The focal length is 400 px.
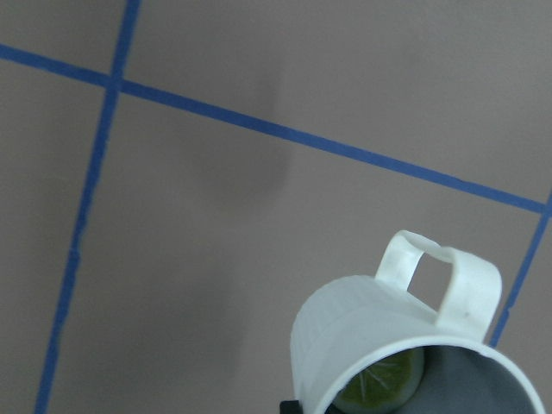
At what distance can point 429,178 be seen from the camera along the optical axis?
14.08 inches

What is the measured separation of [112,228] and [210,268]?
0.09 meters

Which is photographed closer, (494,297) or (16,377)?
(494,297)

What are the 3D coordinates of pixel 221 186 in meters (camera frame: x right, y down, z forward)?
(-0.046, -0.019, 0.332)

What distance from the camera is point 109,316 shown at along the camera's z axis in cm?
33.9

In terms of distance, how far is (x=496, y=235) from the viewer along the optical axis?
0.38 metres

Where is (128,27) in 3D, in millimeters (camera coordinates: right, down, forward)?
(-110, -136, 298)

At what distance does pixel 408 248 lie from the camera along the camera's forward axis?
8.92 inches

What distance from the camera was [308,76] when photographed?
1.066 feet

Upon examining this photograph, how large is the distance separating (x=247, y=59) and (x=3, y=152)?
19.9 centimetres

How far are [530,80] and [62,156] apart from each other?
1.310ft

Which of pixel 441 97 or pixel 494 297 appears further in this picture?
pixel 441 97

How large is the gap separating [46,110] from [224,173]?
0.463 feet

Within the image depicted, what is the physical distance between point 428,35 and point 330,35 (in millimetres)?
83

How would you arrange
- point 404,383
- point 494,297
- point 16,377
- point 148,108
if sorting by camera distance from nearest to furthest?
point 494,297 < point 404,383 < point 148,108 < point 16,377

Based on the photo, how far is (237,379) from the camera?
36.8 centimetres

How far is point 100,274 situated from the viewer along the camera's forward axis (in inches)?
13.05

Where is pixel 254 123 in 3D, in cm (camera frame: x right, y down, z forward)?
(-1.7, -6.9, 32.6)

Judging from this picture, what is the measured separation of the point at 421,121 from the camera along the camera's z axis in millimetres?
346

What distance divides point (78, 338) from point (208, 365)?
113 millimetres

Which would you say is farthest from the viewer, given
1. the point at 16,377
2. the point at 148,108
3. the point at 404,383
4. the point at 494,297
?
the point at 16,377

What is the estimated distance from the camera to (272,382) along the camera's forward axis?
37.4 centimetres

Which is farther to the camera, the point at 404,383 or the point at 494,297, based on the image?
the point at 404,383
